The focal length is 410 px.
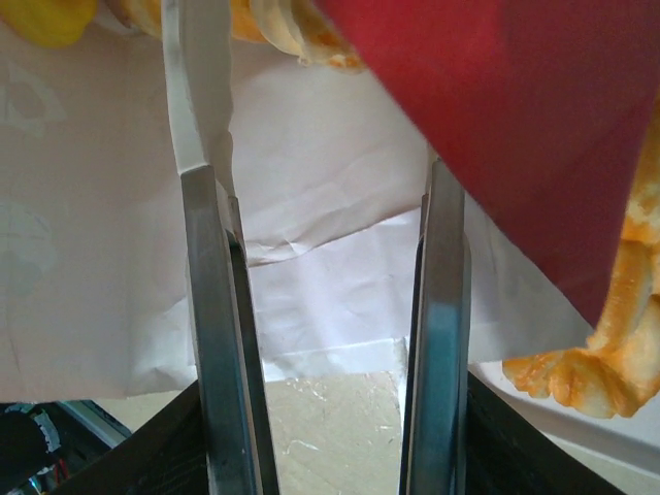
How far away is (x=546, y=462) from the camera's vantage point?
5.5 cm

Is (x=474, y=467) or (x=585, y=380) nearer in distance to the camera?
(x=474, y=467)

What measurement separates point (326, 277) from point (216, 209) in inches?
5.91

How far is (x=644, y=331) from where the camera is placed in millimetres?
172

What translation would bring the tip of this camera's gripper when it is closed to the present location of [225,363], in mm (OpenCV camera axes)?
(-21, -11, -22)

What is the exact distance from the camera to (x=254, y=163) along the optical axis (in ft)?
0.791

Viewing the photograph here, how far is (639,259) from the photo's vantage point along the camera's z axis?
0.166 meters

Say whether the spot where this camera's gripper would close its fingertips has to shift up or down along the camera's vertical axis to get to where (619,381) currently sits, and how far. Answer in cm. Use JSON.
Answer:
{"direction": "down", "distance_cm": 2.9}

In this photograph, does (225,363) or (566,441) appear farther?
(566,441)

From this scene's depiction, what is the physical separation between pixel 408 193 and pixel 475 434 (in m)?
0.151

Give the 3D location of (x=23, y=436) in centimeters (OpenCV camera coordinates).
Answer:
(-26.6, 16.6, 34.7)

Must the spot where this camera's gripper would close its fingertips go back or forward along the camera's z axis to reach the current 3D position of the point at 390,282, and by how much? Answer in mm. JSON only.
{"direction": "forward", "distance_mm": 118}

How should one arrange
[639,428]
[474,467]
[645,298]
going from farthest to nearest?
[639,428]
[645,298]
[474,467]

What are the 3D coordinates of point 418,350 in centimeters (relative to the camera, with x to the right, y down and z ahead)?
(1.6, 1.9, 7.4)

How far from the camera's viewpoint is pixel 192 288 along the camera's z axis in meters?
0.078

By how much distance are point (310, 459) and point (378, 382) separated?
84 mm

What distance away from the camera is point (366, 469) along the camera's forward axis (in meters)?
0.265

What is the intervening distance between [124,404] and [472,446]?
35.1cm

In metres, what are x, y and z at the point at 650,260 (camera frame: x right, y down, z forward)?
(0.133, 0.006, 0.166)

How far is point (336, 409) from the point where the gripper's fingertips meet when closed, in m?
0.185

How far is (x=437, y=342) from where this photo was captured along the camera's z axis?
73mm

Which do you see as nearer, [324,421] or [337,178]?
[337,178]

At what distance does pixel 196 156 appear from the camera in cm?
8.6

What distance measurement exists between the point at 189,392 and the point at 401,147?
16.8cm

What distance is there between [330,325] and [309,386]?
0.063 metres

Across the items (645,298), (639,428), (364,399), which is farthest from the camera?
(364,399)

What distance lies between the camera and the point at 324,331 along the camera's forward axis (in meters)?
0.232
